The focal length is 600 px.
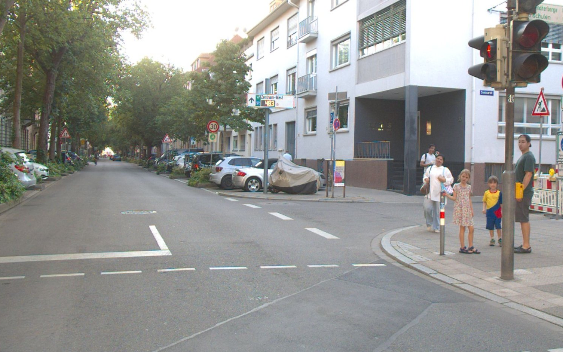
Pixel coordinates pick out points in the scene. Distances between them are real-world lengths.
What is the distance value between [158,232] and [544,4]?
24.7ft

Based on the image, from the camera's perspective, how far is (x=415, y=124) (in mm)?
28213

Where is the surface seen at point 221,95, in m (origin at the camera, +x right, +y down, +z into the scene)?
(-2.89, -3.70, 29.14)

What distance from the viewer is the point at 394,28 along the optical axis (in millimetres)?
24620

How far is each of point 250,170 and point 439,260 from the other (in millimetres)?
16428

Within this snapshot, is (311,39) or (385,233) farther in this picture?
(311,39)

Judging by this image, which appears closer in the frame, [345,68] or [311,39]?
[345,68]

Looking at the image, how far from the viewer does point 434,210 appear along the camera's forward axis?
1201 cm

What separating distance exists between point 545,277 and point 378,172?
1808 cm

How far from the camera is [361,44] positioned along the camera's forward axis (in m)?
27.9

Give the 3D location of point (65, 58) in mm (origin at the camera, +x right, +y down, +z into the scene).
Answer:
(-11675, -6064, 33284)

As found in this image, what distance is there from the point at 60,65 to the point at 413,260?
29164mm

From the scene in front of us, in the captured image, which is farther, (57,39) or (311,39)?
(311,39)

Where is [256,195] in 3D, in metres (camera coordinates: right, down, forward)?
(-0.90, 0.68, 21.89)

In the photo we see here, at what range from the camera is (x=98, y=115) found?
47914 mm

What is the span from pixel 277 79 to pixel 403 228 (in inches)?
1191

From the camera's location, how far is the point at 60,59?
32.7 meters

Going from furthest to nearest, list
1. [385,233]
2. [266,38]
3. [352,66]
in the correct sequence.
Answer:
1. [266,38]
2. [352,66]
3. [385,233]

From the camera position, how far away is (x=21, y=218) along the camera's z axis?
1407cm

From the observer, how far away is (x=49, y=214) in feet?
49.0

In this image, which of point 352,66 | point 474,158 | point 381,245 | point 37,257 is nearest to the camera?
point 37,257

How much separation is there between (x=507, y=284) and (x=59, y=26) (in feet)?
81.2

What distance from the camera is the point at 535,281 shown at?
24.3 feet
